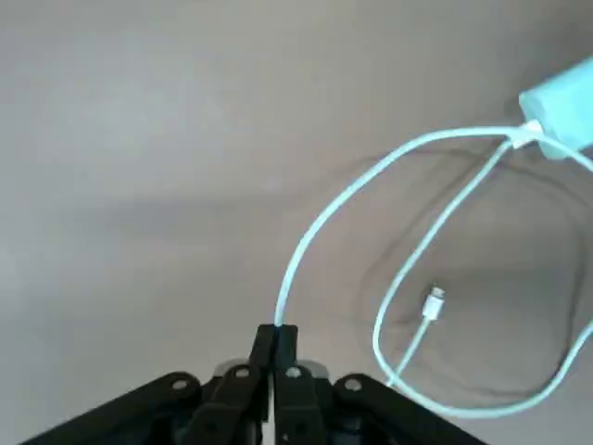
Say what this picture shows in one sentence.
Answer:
A black gripper is holding part of a pale cable that is attached to a light blue-white charger on a plain greyish surface.
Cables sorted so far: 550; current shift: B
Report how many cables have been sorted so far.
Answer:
550 cables
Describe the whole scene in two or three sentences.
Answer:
A black two-fingered gripper reaches in from the bottom of the view, with a pale cable at its fingertips. The cable curves around to the right, with one end at a light-coloured block at the upper right and the other end loose. The surface beneath is plain, greyish-brown and softly lit, with shadows from the cable.
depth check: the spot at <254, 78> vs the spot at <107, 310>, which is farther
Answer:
The spot at <107, 310>
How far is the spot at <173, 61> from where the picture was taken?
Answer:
254 millimetres
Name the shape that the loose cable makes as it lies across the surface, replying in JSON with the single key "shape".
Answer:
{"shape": "loop"}
